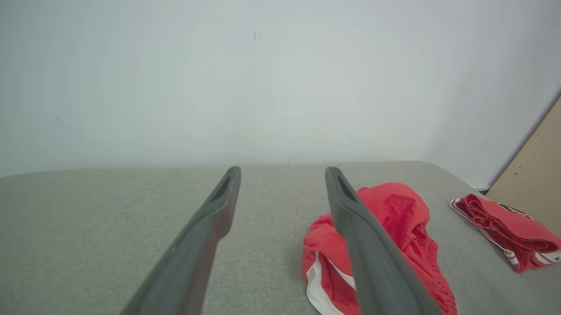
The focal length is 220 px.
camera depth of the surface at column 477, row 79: 28.6 in
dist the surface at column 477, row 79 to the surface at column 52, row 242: 45.0 in
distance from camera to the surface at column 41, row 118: 16.1 in
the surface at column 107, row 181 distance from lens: 13.0 in
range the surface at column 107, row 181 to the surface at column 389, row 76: 27.8 in
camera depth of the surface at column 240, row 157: 23.4 in
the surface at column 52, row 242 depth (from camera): 8.9 in
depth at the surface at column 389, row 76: 24.1 in
